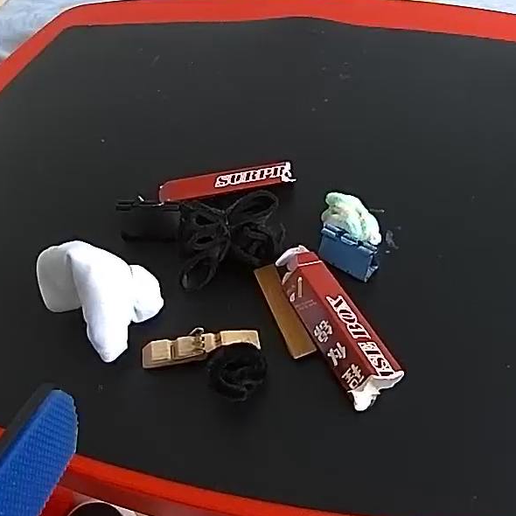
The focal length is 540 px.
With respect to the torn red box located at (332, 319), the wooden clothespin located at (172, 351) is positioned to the left in the frame.
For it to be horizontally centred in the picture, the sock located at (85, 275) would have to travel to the right.
